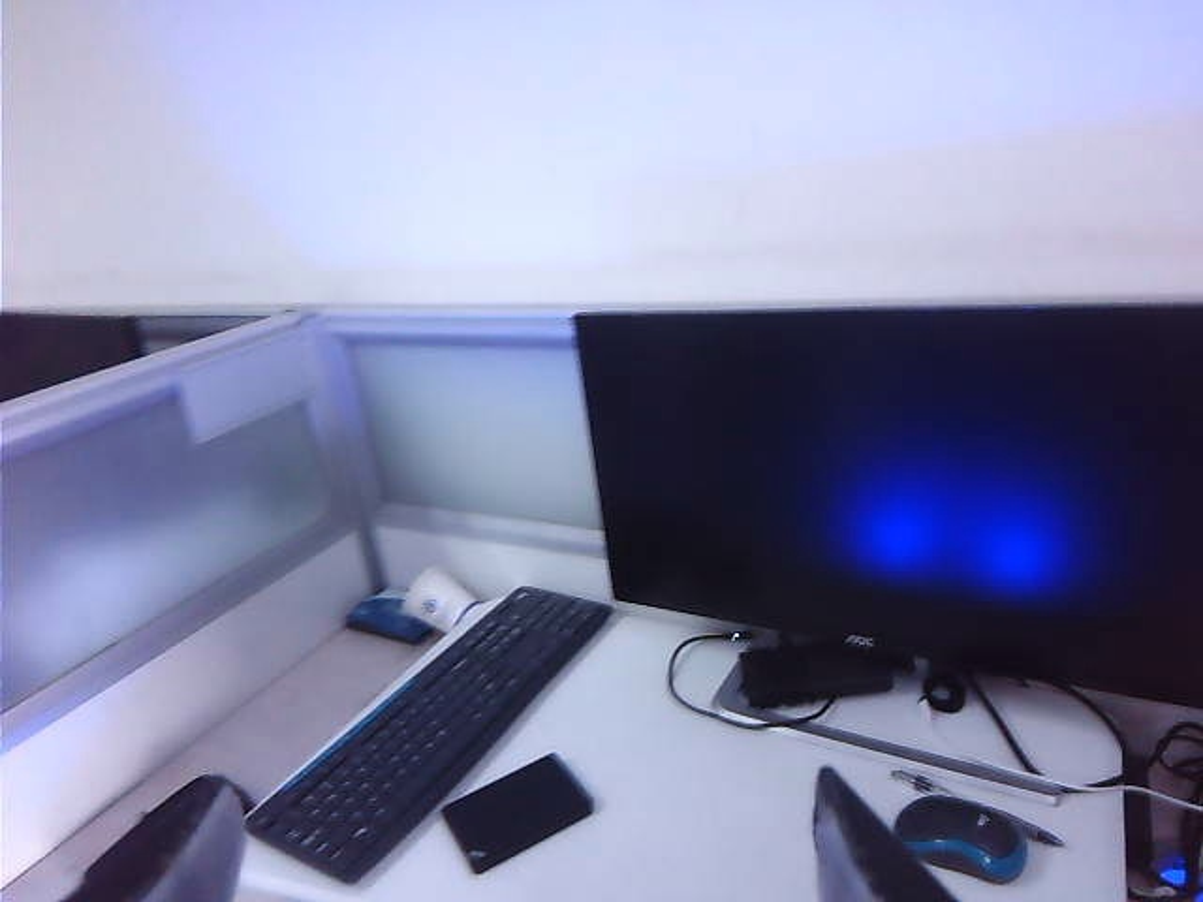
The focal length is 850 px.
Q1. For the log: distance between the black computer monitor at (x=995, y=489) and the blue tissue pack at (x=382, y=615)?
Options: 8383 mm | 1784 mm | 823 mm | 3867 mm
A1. 823 mm

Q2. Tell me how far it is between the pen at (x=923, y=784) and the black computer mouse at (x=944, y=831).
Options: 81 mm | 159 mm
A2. 81 mm

